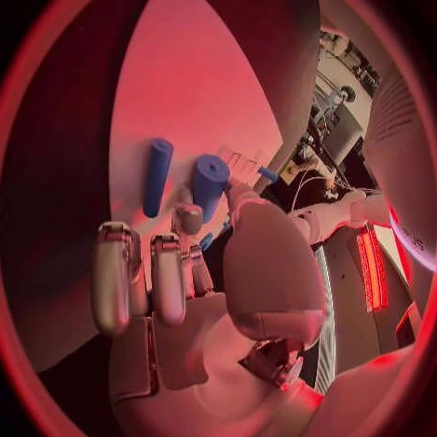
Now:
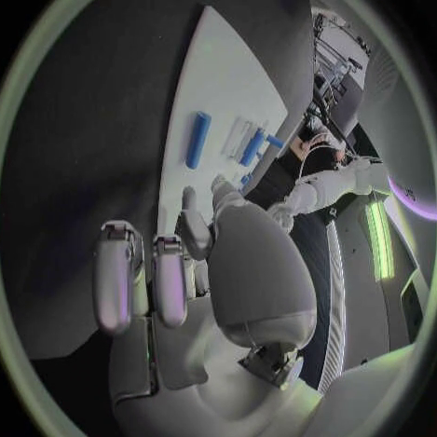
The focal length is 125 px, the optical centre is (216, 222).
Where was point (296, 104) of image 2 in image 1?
[292, 133]
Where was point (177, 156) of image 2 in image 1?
[128, 200]
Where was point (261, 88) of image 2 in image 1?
[255, 110]
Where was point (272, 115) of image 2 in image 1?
[266, 144]
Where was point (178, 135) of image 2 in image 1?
[126, 174]
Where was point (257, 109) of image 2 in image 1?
[249, 137]
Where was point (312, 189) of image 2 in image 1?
[305, 223]
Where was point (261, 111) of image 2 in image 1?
[253, 139]
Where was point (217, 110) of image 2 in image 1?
[189, 136]
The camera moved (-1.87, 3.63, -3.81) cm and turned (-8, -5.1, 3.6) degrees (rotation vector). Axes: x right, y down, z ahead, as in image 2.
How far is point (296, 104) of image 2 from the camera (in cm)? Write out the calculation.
Same point in image 1: (292, 133)
Lens distortion: too large to triangulate
Estimated depth: about 31.9 cm
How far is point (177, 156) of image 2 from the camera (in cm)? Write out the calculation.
Same point in image 1: (128, 200)
Lens distortion: too large to triangulate
Estimated depth: about 12.5 cm
